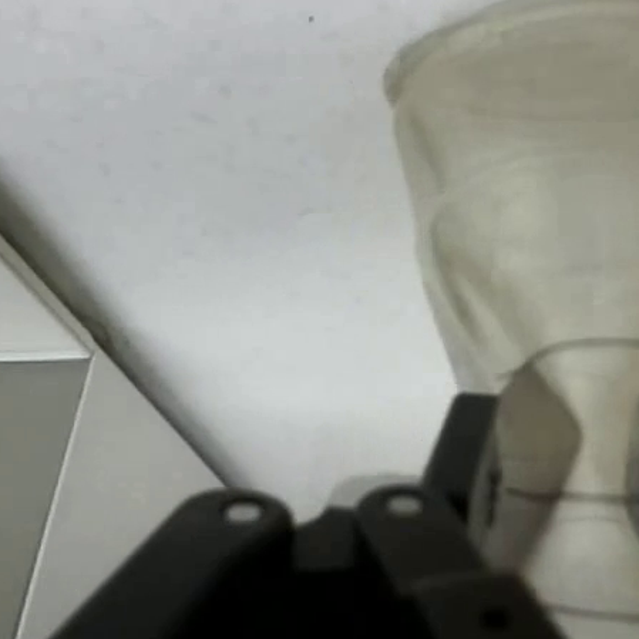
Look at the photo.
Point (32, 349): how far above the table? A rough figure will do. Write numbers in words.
Two centimetres.
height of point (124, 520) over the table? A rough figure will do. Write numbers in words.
Seven centimetres.
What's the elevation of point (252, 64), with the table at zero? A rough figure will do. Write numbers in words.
Zero centimetres.
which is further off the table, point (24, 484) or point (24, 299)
Point (24, 484).
